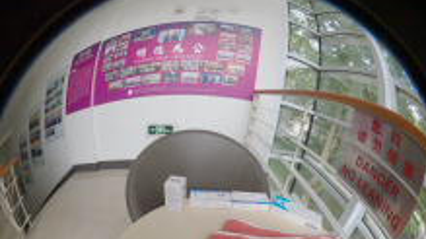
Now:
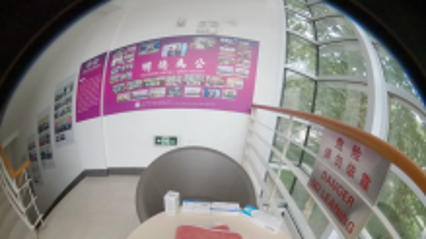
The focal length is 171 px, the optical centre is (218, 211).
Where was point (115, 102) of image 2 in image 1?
[107, 90]
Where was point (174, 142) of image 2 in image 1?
[169, 131]
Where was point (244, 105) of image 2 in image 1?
[245, 92]
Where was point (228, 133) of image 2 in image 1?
[228, 120]
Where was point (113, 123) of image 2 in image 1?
[104, 113]
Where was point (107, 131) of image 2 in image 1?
[98, 122]
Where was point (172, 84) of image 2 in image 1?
[168, 70]
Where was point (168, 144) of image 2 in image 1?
[163, 133]
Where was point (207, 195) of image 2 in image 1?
[211, 186]
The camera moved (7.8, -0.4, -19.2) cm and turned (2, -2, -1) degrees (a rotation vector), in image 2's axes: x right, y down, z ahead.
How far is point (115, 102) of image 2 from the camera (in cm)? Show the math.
Match in image 1: (107, 90)
Lens distortion: too large to triangulate
Depth ≈ 172.1 cm
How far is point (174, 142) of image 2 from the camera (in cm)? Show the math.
Match in image 1: (169, 131)
Lens distortion: too large to triangulate
Depth ≈ 223.6 cm
